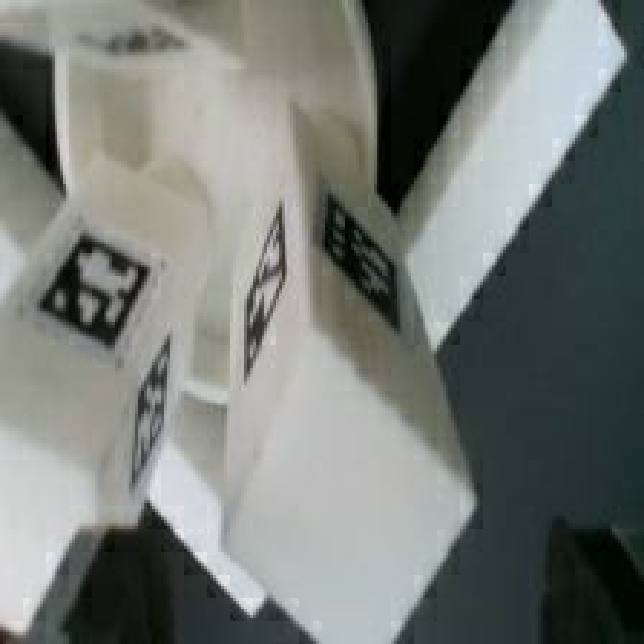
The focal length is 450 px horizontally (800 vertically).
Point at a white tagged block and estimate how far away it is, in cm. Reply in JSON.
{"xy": [346, 481], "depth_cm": 8.2}
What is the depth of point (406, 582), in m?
0.087
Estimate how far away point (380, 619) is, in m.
0.090
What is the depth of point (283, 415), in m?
0.080
